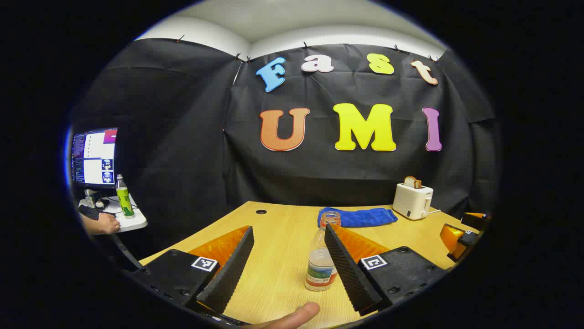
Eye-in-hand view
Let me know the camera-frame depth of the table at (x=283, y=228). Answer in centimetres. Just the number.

48.4

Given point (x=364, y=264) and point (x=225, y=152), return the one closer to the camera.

point (x=364, y=264)

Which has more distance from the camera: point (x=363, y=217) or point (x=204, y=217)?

point (x=204, y=217)

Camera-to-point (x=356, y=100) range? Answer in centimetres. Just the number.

66.9

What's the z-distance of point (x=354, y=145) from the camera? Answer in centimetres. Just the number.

67.2

